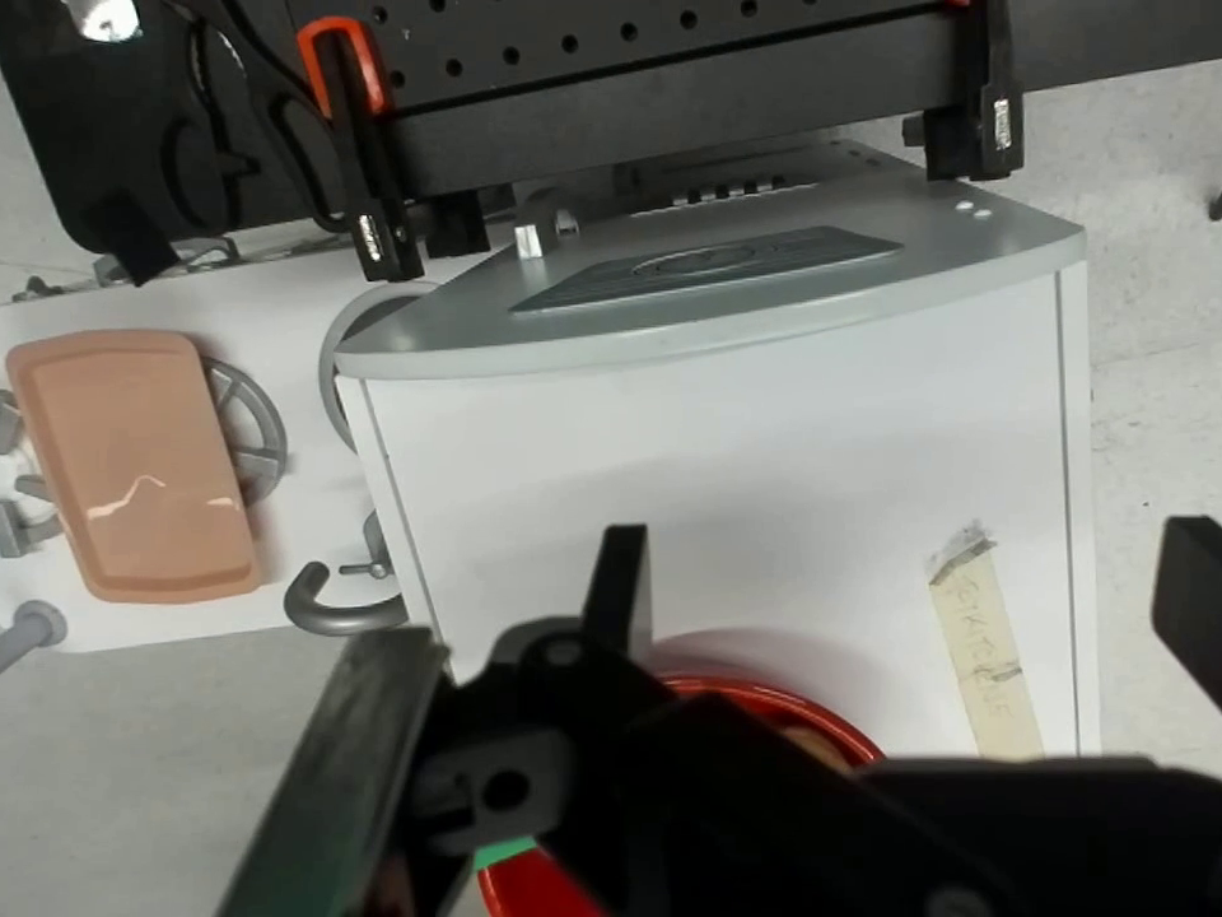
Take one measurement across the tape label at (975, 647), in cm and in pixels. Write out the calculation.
Physical size: about 2.4 cm
Edges: (948, 654), (1013, 638)
Apparent size = sqrt((1013 - 948)^2 + (654 - 638)^2) = 67 px
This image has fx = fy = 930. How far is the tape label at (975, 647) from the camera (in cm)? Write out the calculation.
Depth = focal length * physical size / apparent size = 930 * 2.4 / 67 = 33.3 cm
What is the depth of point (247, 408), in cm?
73.0
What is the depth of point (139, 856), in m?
1.458
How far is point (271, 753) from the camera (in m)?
1.386
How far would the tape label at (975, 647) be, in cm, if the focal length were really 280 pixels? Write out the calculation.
Depth = focal length * physical size / apparent size = 280 * 2.4 / 67 = 10.0 cm
